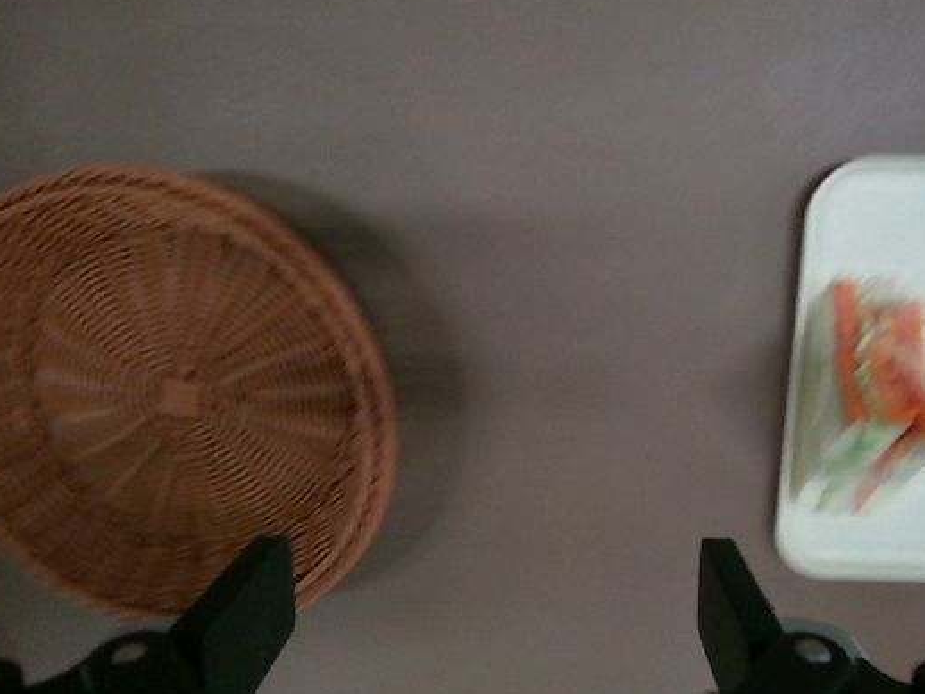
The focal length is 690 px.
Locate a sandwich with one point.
(866,395)
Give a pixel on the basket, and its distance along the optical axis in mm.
(166,377), 447mm
